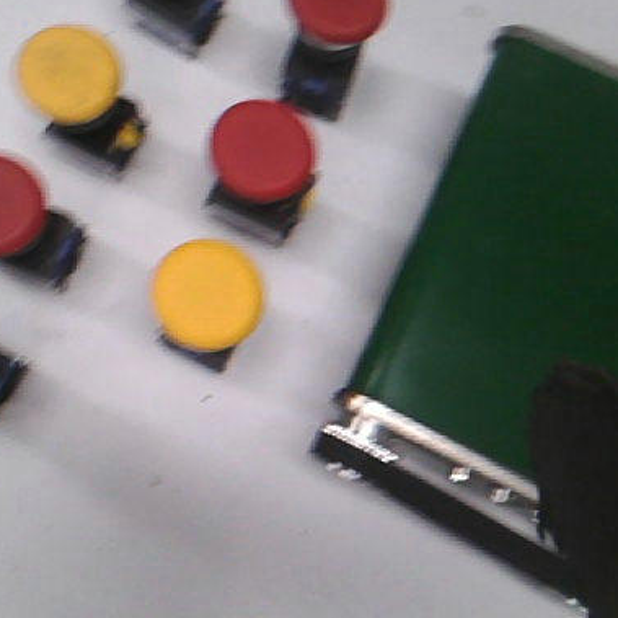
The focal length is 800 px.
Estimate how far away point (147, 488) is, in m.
0.318
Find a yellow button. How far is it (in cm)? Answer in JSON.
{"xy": [207, 287], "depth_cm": 26.2}
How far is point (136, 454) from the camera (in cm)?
32.1
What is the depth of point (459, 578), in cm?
31.3
